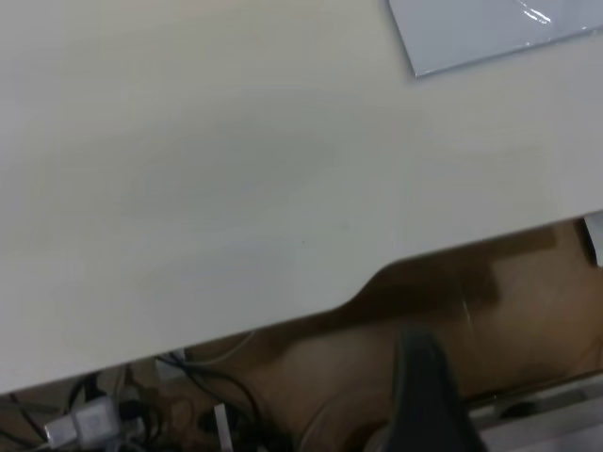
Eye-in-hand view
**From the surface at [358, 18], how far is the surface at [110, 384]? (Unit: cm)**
Close to 93.2 centimetres.

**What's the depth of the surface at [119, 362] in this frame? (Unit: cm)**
Roughly 42.8 centimetres from the viewpoint.

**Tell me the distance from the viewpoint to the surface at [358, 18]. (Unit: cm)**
Roughly 49.9 centimetres from the viewpoint.

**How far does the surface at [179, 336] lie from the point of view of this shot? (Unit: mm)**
Around 434 millimetres.

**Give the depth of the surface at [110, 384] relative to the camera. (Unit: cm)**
Roughly 116.2 centimetres from the viewpoint.

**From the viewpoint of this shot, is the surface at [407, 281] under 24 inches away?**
No.

